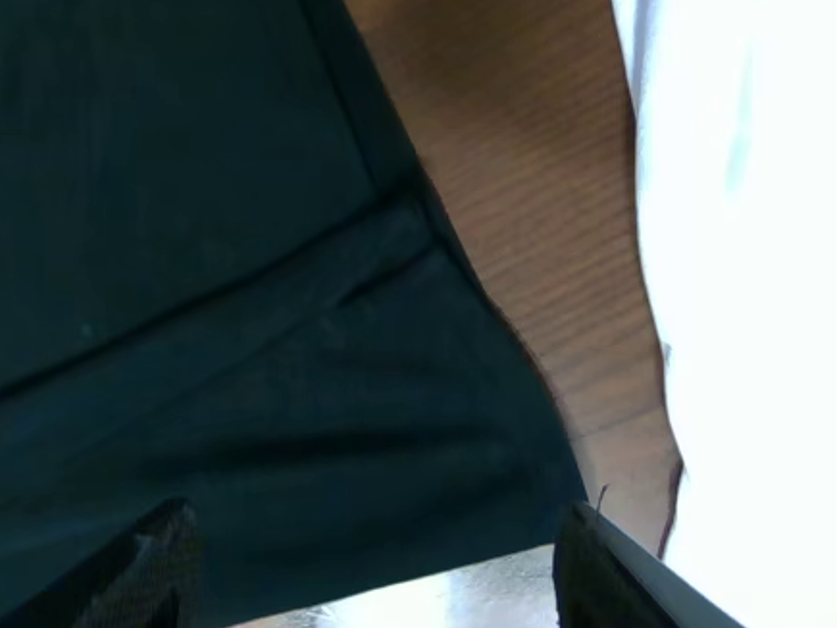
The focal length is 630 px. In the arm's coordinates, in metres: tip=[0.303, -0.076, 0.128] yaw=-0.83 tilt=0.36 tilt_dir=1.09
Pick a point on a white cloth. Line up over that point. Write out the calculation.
White cloth: pixel (812, 79)
Spot straight below the gripper: (427, 379)
Gap right in the picture ≈ 0.118 m
Gap up in the picture ≈ 0.099 m
Picture right, in the arm's axes = (cos(yaw), sin(yaw)) = (cos(-0.83), sin(-0.83)) = (0.675, -0.738)
Picture up, in the arm's axes = (-sin(yaw), cos(yaw)) = (0.738, 0.675)
Move = gap right × picture right + gap up × picture up = 0.118 × (0.675, -0.738) + 0.099 × (0.738, 0.675) = (0.153, -0.020) m
Target = tip + move = (0.303, -0.076) + (0.153, -0.020) = (0.456, -0.096) m
Length of the move = √(0.153² + (-0.020)²) = 0.154 m
Lined up before the move (within 0.02 m)? 0.154 ≥ 0.02, so no
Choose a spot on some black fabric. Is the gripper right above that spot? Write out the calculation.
Black fabric: pixel (127, 303)
Spot straight below the gripper: (427, 379)
Gap right in the picture ≈ -0.118 m
Gap up in the picture ≈ 0.027 m
Picture right, in the arm's axes = (cos(yaw), sin(yaw)) = (cos(-0.83), sin(-0.83)) = (0.675, -0.738)
Picture up, in the arm's axes = (-sin(yaw), cos(yaw)) = (0.738, 0.675)
Move = gap right × picture right + gap up × picture up = -0.118 × (0.675, -0.738) + 0.027 × (0.738, 0.675) = (-0.060, 0.105) m
Target = tip + move = (0.303, -0.076) + (-0.060, 0.105) = (0.243, 0.029) m
Length of the move = √((-0.060)² + 0.105²) = 0.121 m
Lined up (within 0.02 m)? 0.121 ≥ 0.02, so no
